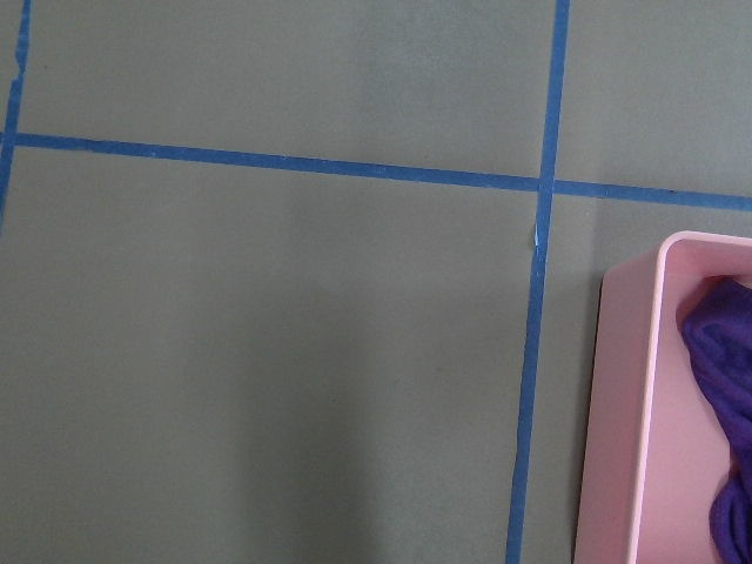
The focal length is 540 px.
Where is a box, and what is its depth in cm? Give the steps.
Pixel: (656, 451)
Edges: (591, 393), (709, 405)
Span in the image = sqrt((709 - 591)^2 + (405 - 393)^2) = 119 px
True span ≈ 8.7 cm
Distance = focal length * true span / span in the image = 540 * 8.7 / 119 = 39.5 cm
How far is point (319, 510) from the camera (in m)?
0.387
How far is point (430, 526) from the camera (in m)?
0.384
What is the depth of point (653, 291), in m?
0.289
